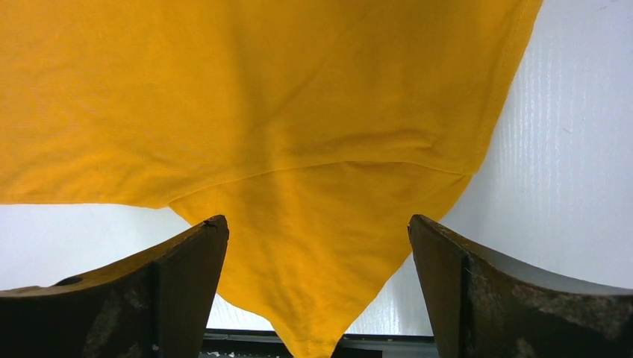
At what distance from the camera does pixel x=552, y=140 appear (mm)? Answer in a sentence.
It's 183 millimeters away.

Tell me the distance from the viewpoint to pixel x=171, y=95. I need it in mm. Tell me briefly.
210 millimeters.

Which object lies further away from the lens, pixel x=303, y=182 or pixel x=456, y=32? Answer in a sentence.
Pixel x=303, y=182 lies farther out.

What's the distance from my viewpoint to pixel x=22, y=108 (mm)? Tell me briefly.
Roughly 234 millimeters.

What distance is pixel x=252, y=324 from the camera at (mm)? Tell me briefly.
262 millimeters.

